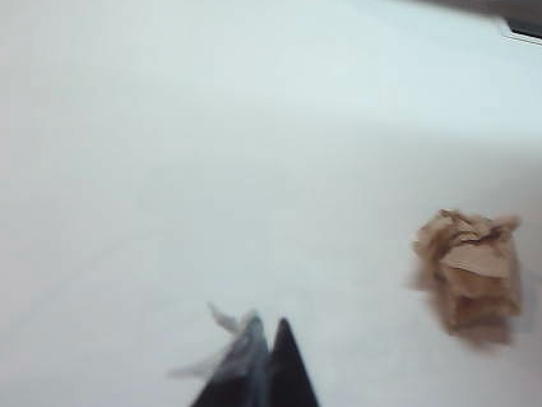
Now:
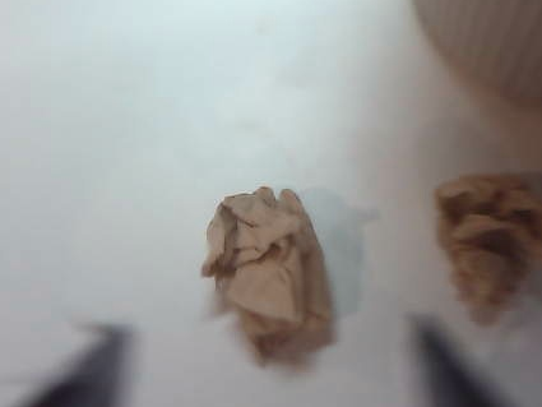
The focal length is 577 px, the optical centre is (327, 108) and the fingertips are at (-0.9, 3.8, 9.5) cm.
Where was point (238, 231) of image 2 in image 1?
[457, 225]
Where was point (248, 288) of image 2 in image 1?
[463, 258]
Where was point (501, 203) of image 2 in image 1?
out of view
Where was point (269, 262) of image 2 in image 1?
[485, 245]
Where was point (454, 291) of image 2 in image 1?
out of view
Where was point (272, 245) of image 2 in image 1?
[494, 230]
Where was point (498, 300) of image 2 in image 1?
out of view
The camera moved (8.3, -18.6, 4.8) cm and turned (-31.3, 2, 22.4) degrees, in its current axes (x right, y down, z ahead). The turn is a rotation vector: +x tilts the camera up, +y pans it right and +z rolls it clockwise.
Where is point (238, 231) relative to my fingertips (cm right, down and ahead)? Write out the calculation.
In image 1: (457, 225)
Lens distortion: small
Corrected for the turn = (457, 225) rotated by (31.3, -2, -22.4) degrees = (416, -151)
Parallax in y = -151 − 231 = -382 px
Pixels from centre = -151 − 108 = -259 px
Depth = (focal length × move down − pixels from centre × move ahead) ÷ parallax = (577 × (-18.6) − (-259) × 4.8) ÷ (-382) = (-10732.2 − (-1243.2)) ÷ (-382) = -9489 ÷ (-382) = 24.8 cm
Right of the camera = (x − centre x) × depth ÷ focal length = (238 − 327) × 24.8 ÷ 577 = -3.8 cm
Down from the camera = (y − centre y) × depth ÷ focal length = (231 − 108) × 24.8 ÷ 577 = 5.3 cm
Offset = (right, down, depth) − fingertips = (-3.8, 5.3, 24.8) − (-0.9, 3.8, 9.5) = (-2.9, 1.5, 15.3) cm
Would closing now pinch that exact spot? no
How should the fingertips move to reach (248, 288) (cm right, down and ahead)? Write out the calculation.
In image 1: (463, 258)
Lens distortion: small
Corrected for the turn = (463, 258) rotated by (31.3, -2, -22.4) degrees = (431, -120)
Parallax in y = -120 − 288 = -408 px
Pixels from centre = -120 − 108 = -228 px
Depth = (focal length × move down − pixels from centre × move ahead) ÷ parallax = (577 × (-18.6) − (-228) × 4.8) ÷ (-408) = (-10732.2 − (-1094.4)) ÷ (-408) = -9637.8 ÷ (-408) = 23.6 cm
Right of the camera = (x − centre x) × depth ÷ focal length = (248 − 327) × 23.6 ÷ 577 = -3.2 cm
Down from the camera = (y − centre y) × depth ÷ focal length = (288 − 108) × 23.6 ÷ 577 = 7.4 cm
Offset = (right, down, depth) − fingertips = (-3.2, 7.4, 23.6) − (-0.9, 3.8, 9.5) = (-2.3, 3.6, 14.1) cm
Would closing now pinch that exact spot? no
